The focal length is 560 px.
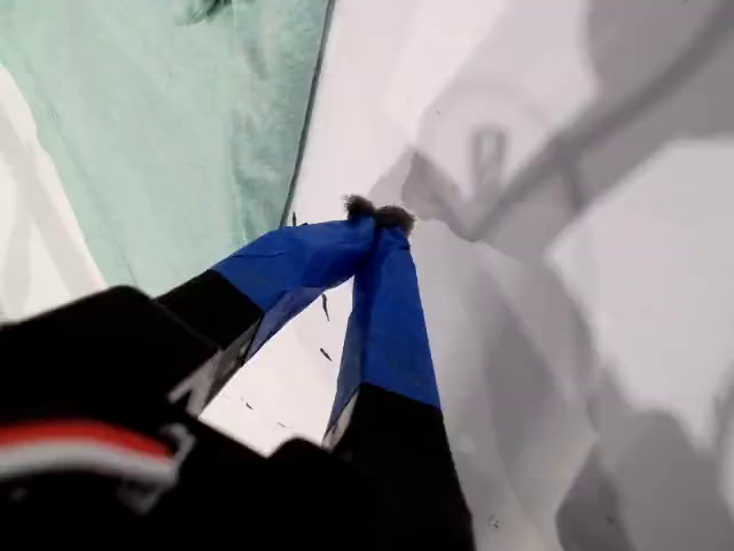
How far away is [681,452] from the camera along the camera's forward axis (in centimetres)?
14.3

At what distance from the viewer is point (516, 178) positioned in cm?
15.2

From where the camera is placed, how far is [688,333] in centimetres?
13.3

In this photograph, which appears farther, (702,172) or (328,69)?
(328,69)

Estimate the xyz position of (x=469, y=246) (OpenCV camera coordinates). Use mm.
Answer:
(32, -9, 169)

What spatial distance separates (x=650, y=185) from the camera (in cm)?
12.9

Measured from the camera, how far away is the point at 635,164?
0.426ft

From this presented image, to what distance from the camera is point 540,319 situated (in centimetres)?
16.0

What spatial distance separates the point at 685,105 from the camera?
11.9 cm

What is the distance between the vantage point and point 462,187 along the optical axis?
6.50 inches

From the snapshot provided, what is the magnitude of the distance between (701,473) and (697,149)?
8.0cm

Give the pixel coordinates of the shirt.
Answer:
(150, 115)

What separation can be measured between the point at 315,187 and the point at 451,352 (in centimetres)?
7.9

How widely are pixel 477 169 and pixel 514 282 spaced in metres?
0.03

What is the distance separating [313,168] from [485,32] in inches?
3.29

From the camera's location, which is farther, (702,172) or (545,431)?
(545,431)

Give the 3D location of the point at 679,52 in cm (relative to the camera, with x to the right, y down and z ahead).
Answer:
(6.5, -4.6, 11.7)
